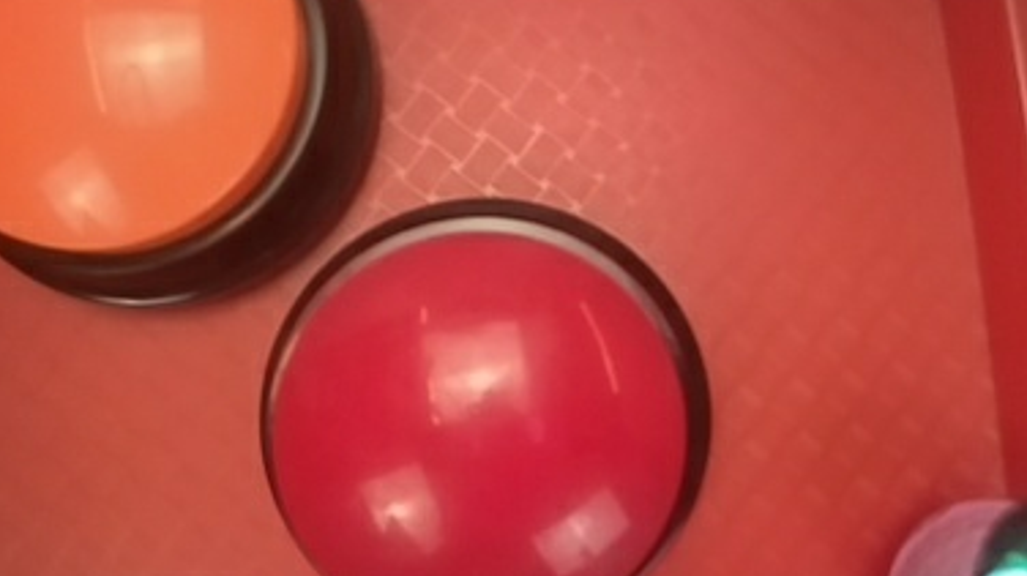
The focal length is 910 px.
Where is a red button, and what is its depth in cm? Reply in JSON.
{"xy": [482, 427], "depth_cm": 15.4}
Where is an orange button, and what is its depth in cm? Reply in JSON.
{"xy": [99, 53], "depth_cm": 15.3}
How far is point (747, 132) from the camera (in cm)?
19.6
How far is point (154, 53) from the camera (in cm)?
15.4
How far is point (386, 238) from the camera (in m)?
0.163
